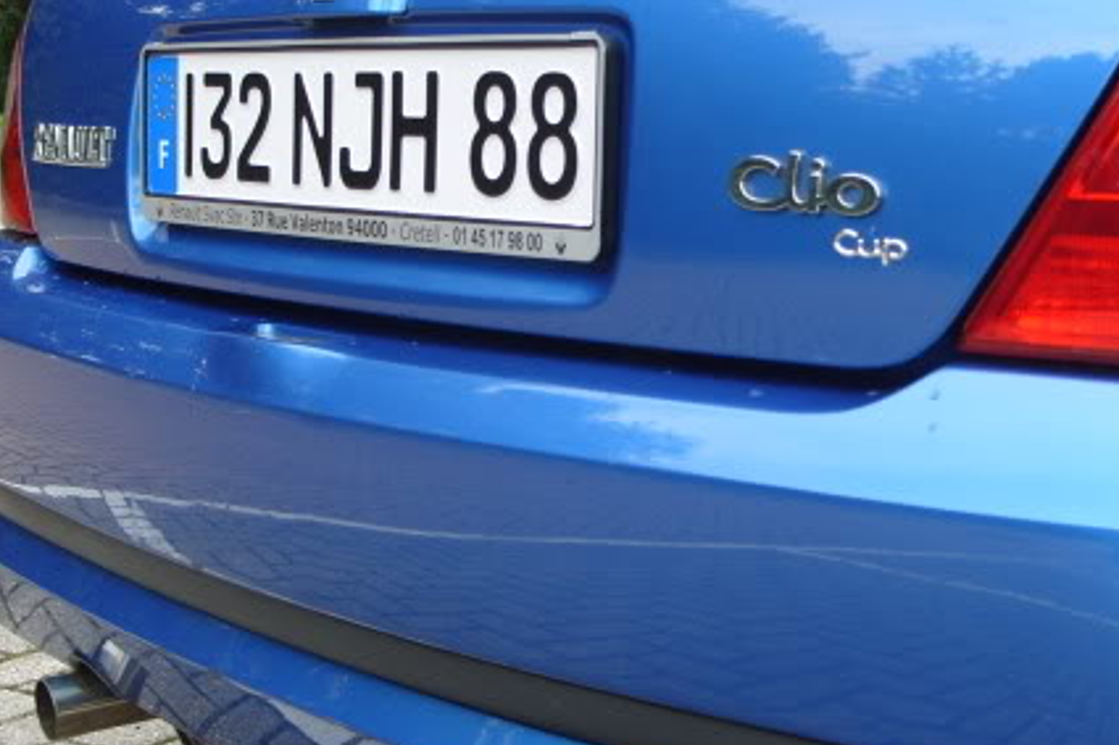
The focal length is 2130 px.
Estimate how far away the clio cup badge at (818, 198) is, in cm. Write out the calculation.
Opposite edges: (733, 167), (910, 251)
Physical size ≈ 10.8 cm
Size in the image = √((910 - 733)² + (251 - 167)²) = 196 px
Depth = focal length · physical size / size in the image = 2130 · 10.8 / 196 = 117.4 cm
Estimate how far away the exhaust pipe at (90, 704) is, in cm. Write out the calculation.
Opposite edges: (43, 735), (147, 712)
Physical size ≈ 9.0 cm
Size in the image = √((147 - 43)² + (735 - 712)²) = 107 px
Depth = focal length · physical size / size in the image = 2130 · 9.0 / 107 = 179.2 cm
